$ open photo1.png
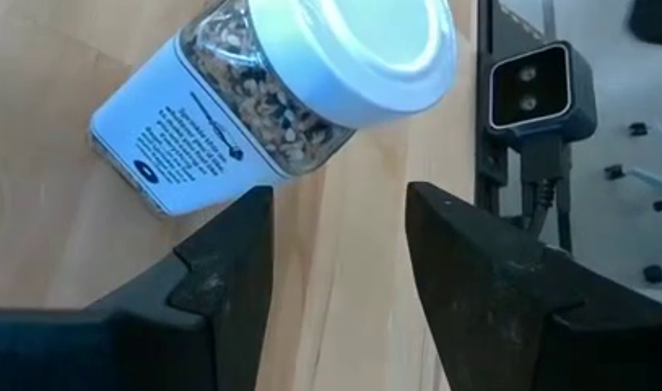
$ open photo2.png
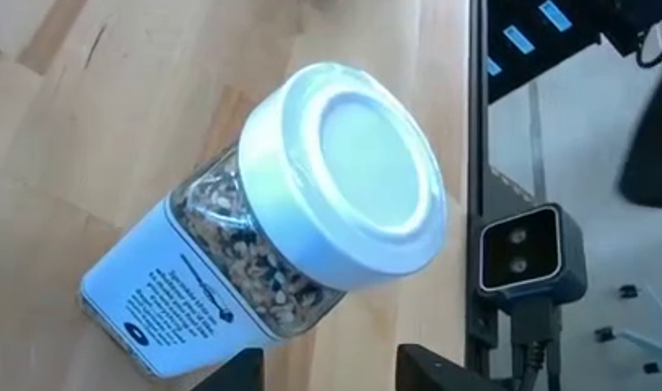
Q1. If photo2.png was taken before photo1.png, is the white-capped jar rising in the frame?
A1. yes

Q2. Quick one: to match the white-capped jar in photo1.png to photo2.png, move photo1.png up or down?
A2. down

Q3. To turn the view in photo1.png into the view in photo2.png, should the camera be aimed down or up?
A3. up

